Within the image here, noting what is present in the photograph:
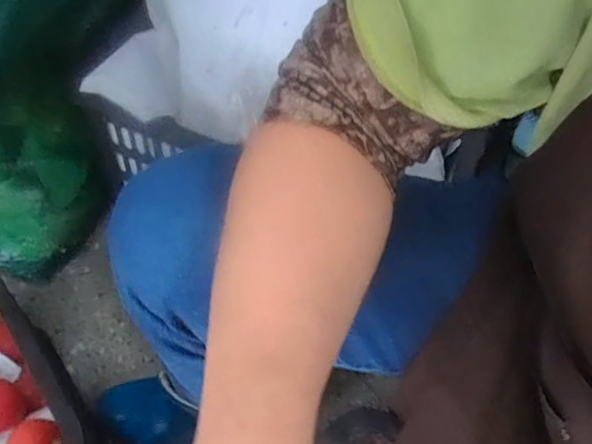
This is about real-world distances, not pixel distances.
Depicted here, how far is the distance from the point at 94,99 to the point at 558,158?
2.197 ft

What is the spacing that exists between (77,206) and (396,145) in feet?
2.58

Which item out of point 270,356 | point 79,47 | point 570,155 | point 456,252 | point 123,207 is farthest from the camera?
point 79,47

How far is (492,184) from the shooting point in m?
0.36

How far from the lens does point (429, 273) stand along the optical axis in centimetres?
36.9

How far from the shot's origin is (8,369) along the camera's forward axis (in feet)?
2.18

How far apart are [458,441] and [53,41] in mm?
817

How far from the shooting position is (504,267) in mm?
363

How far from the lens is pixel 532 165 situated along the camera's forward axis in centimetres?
28.5

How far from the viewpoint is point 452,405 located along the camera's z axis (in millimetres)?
369

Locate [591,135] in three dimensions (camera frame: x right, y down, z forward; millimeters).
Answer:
(122, -35, 232)

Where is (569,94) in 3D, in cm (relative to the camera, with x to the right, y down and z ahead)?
(11.6, -5.3, 24.1)

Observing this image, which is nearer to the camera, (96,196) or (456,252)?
(456,252)

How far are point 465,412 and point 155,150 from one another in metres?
0.56

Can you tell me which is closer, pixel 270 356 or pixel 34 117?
pixel 270 356

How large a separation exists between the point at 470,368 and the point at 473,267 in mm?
71

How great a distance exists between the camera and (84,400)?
0.75 meters

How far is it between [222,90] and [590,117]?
2.347 ft

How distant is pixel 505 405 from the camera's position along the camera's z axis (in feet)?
1.19

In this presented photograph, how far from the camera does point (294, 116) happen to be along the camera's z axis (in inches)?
10.16

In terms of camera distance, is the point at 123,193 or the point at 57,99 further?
the point at 57,99

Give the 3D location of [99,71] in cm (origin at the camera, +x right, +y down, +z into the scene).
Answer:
(-28.0, -20.9, 75.2)

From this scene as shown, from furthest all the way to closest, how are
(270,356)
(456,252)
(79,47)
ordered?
(79,47) > (456,252) > (270,356)
